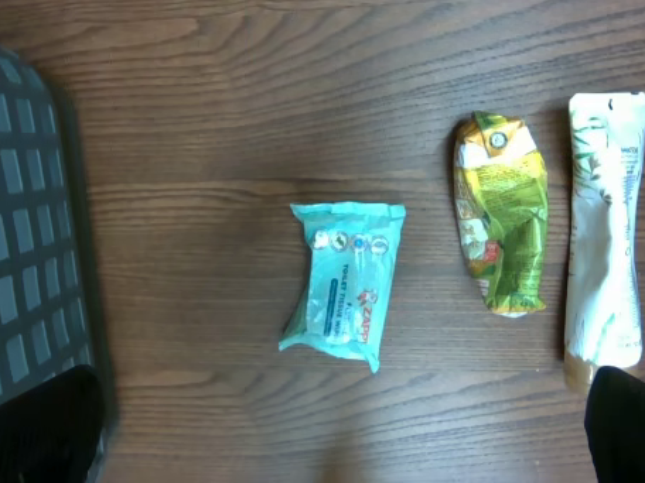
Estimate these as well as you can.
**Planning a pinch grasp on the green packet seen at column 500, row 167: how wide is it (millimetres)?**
Approx. 63 mm

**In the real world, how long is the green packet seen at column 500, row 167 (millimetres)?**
Approx. 129 mm

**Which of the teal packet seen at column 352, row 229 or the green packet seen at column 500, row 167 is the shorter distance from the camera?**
The green packet

